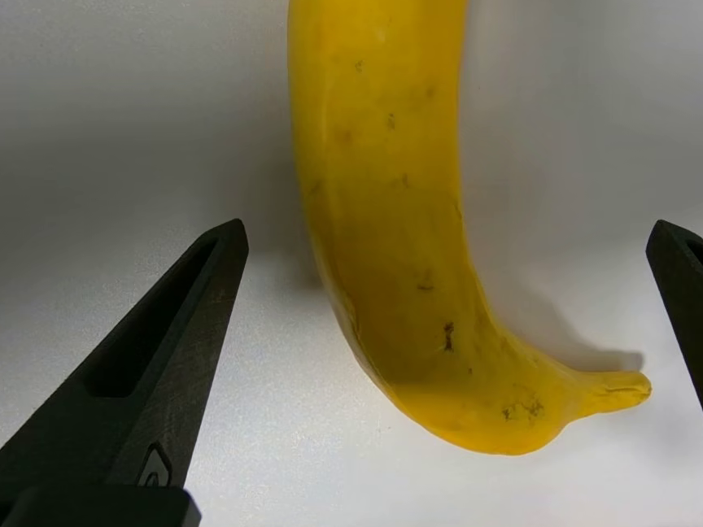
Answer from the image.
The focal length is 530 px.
**Question:** Is it the spot at pixel (652, 115) or the spot at pixel (68, 181) that's farther from the camera? Tell me briefly.
**Answer:** The spot at pixel (652, 115) is the more distant one.

**Question:** I'm wondering how far the spot at pixel (392, 311) is from the spot at pixel (499, 43). Tell me briefly.
**Answer:** Straight line: 0.088 m.

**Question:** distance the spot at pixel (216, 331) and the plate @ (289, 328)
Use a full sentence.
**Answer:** I'd need a view that shows the plate, and this one doesn't.

